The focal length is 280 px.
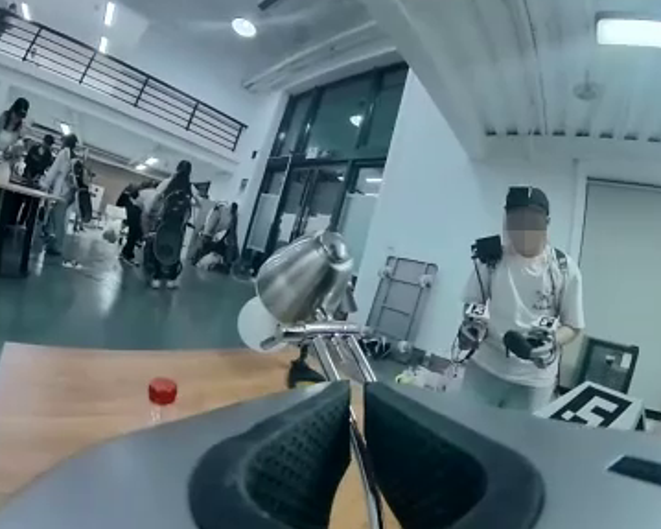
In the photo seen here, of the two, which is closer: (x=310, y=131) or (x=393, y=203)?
(x=393, y=203)

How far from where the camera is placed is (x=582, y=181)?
6.455 feet

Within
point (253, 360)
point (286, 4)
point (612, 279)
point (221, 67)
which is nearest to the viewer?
point (253, 360)

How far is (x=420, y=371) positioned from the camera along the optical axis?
230.5 centimetres

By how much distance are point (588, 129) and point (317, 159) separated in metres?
4.058

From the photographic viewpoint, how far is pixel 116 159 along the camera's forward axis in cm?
486.9

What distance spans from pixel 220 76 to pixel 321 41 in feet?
8.222

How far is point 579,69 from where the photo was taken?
4.116 feet

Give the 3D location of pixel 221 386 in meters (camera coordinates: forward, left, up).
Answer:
(0.737, 0.308, -0.342)

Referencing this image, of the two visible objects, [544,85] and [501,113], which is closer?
[544,85]

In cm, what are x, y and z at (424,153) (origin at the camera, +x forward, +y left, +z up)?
(315.6, -115.0, 137.4)

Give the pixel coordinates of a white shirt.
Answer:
[525, 314]

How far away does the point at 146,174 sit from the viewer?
5.370 m

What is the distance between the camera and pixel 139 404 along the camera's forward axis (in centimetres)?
53.2

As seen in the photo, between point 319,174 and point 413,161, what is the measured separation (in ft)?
6.727

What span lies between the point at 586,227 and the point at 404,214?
6.516 ft

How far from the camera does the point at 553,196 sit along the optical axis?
7.048 feet

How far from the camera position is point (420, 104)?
129.37 inches
